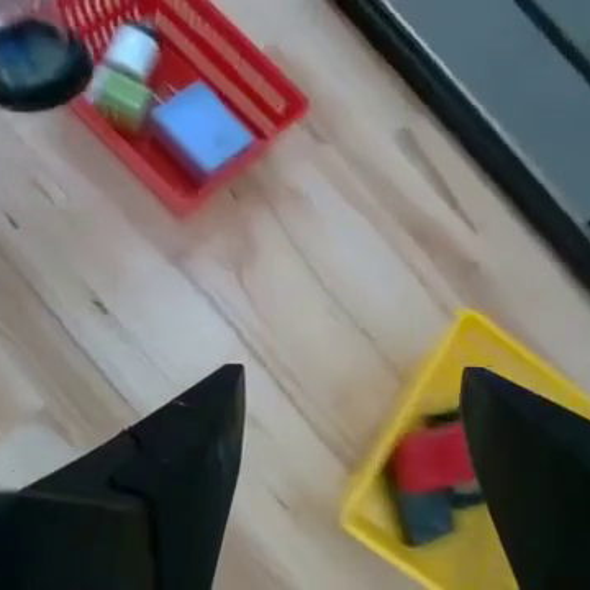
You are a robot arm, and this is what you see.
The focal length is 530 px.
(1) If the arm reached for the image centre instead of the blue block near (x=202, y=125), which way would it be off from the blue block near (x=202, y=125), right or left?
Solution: right
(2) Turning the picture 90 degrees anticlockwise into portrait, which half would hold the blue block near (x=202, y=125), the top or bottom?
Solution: bottom
